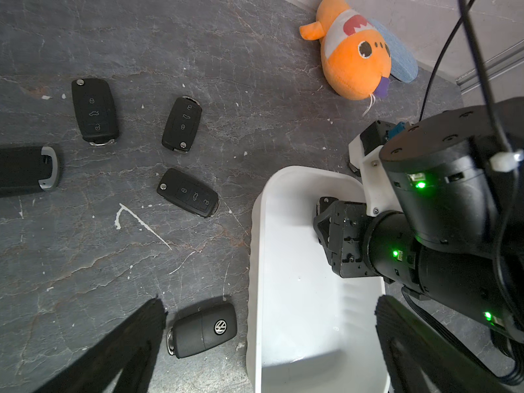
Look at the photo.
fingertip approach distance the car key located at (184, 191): 155 mm
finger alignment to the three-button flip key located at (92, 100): 184 mm left / 61 mm up
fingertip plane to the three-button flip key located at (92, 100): 180 mm
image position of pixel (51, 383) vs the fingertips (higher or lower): lower
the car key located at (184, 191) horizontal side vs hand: left
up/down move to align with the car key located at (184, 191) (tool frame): 26 mm down
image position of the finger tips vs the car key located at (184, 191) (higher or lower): lower
